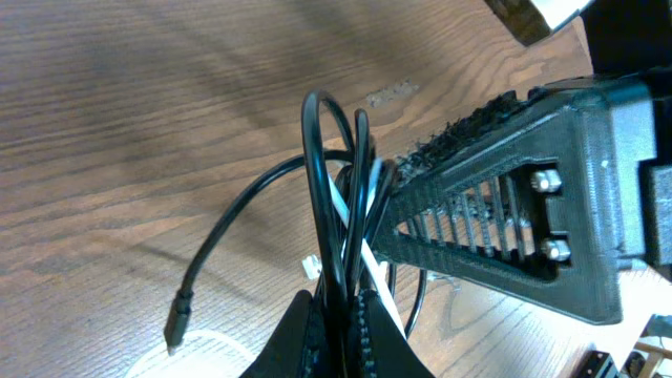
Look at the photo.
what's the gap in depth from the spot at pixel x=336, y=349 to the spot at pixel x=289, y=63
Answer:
By about 0.253 metres.
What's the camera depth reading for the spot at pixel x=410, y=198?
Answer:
Looks like 0.126 metres.
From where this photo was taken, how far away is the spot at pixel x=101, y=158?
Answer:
Around 0.244 metres.
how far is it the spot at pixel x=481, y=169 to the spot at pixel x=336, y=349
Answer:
0.072 metres
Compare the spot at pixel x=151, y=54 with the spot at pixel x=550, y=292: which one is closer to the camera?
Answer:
The spot at pixel x=550, y=292 is closest.
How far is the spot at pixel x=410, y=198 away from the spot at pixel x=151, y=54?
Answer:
It's about 0.258 metres.
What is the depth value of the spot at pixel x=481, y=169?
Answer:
Maybe 0.111 metres.
